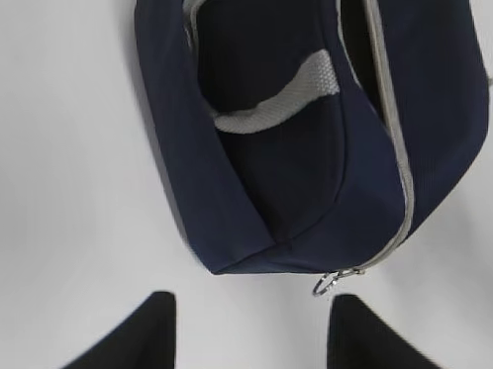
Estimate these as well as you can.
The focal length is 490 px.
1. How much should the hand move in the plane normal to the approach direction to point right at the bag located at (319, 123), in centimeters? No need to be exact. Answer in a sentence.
The sideways and vertical offset from the gripper's axis to the bag located at (319, 123) is 3cm to the right and 4cm up.
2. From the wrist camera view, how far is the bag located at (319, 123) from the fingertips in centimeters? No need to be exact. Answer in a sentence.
The bag located at (319, 123) sits 12cm from the gripper's fingertips.
